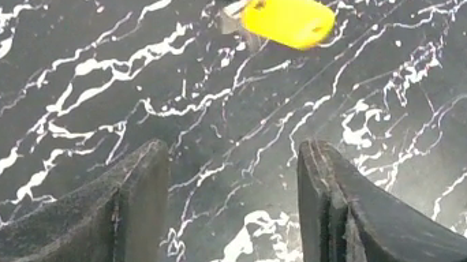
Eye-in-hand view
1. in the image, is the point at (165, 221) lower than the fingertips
yes
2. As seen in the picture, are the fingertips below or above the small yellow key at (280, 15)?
below
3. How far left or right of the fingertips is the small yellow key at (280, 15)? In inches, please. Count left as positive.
-0.6
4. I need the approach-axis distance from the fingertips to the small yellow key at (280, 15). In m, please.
0.059
